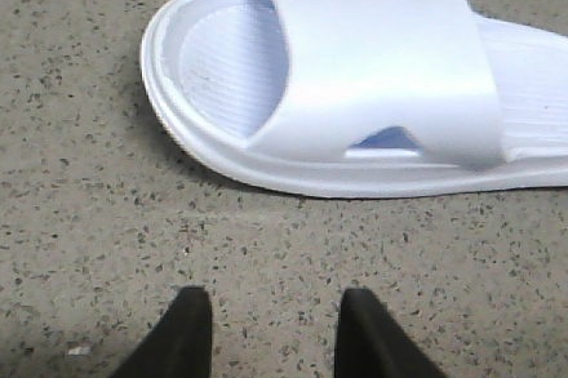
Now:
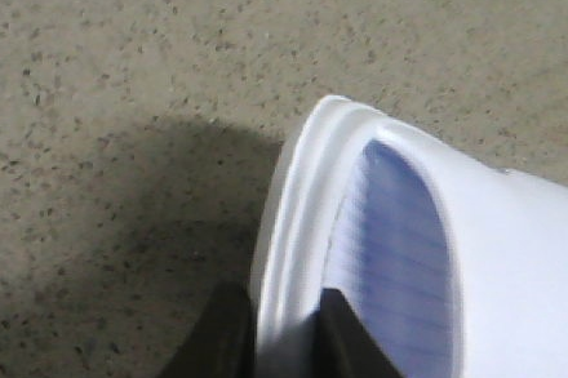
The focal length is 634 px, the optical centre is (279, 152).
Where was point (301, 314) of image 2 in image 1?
moved
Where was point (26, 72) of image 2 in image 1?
out of view
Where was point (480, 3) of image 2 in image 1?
out of view
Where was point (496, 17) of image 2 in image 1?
out of view
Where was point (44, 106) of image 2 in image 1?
out of view
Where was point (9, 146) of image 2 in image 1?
out of view
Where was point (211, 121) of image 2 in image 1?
out of view
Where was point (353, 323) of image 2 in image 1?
on the gripper
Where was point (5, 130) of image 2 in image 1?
out of view
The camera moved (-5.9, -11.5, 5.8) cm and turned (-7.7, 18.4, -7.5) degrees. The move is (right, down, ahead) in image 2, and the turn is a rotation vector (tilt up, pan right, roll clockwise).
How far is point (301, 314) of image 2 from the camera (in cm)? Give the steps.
Same point in image 1: it moved, so can't triangulate
Estimated depth ≈ 10.0 cm
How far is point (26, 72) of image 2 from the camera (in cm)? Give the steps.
Same point in image 1: out of view, so can't triangulate
Estimated depth ≈ 18.7 cm
